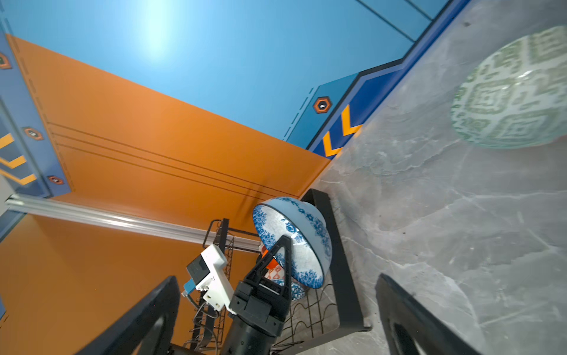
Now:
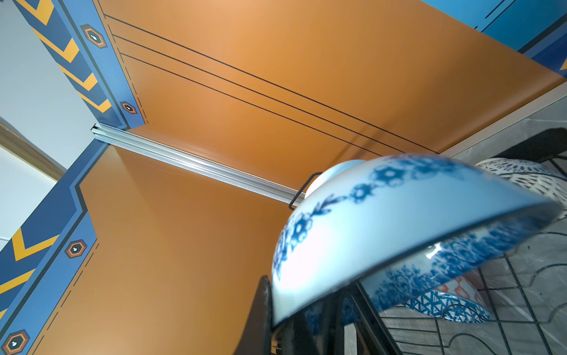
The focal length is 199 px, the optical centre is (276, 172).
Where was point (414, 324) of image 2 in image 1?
hidden
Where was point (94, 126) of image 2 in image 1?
[9, 197]
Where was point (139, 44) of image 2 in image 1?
[76, 139]
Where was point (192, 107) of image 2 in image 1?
[120, 177]
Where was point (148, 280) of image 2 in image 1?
[66, 341]
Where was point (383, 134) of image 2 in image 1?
[264, 188]
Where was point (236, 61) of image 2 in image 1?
[156, 150]
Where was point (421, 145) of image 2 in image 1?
[288, 193]
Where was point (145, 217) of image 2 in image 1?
[66, 280]
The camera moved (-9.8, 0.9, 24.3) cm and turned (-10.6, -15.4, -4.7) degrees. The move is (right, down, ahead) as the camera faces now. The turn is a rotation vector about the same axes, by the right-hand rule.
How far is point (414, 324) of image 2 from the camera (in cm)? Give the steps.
In image 1: hidden, so can't triangulate
Depth ≈ 37.0 cm
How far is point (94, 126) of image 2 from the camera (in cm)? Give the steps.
In image 1: (9, 197)
Lens distortion: small
Without the rotation = (9, 197) rotated by (10.6, 15.4, 4.7) degrees = (121, 143)
Parallax in x = 121 − 94 = 27 px
Pixels from centre = 121 − 276 = -155 px
Depth = (focal length × move right − pixels from centre × move ahead) / parallax = (199 × (-9.8) − (-155) × 24.3) / 27 = (-1950.2 − (-3766.5)) / 27 = 1816.3 / 27 = 67.3 cm
